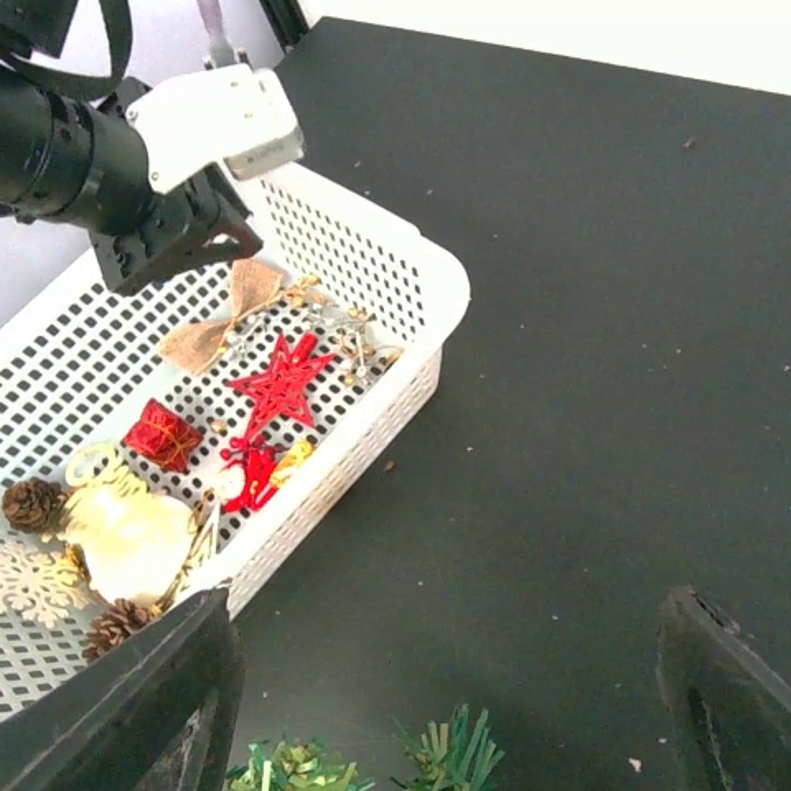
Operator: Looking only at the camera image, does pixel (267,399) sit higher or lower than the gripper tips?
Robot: Higher.
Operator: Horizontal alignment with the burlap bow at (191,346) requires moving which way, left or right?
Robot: Left.
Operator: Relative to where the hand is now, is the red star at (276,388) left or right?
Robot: Left.
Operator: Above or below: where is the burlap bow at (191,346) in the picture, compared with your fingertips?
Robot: Above.
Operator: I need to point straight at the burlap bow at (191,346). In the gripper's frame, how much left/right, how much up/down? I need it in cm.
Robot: Left: 19.3 centimeters and down: 10.8 centimeters.
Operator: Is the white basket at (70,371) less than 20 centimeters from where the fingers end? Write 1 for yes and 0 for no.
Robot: 0
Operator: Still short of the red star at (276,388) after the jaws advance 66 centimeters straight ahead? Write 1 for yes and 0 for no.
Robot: 0
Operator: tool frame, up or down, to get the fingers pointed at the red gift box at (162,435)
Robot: Down.
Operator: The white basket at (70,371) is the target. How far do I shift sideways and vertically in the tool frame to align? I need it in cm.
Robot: Left: 26.7 centimeters and down: 11.1 centimeters.
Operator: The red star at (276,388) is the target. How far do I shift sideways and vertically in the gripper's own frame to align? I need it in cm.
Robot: Left: 12.2 centimeters and down: 12.6 centimeters.
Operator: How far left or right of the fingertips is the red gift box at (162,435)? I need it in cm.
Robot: Left: 19.1 centimeters.
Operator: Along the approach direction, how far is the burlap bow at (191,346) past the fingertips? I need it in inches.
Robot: 15.1 inches.
